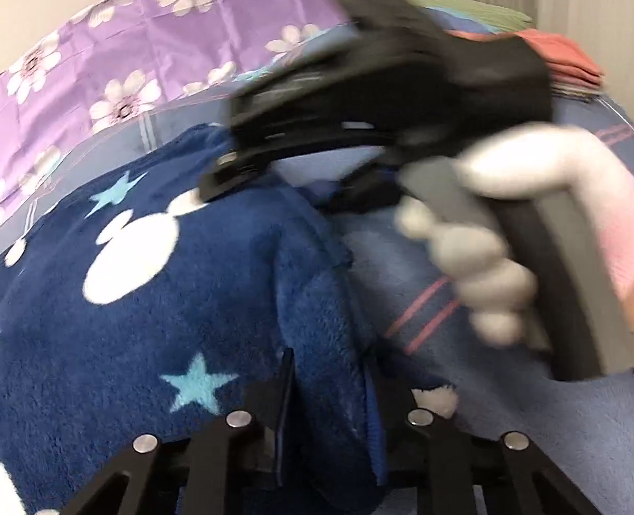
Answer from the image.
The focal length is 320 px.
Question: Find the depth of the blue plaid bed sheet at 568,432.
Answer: 10.1cm

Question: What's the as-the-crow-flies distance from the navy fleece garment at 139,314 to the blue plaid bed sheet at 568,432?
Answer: 21.0cm

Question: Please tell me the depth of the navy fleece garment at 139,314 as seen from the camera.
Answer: 12.1cm

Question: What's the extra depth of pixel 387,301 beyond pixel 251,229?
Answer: 3.0cm

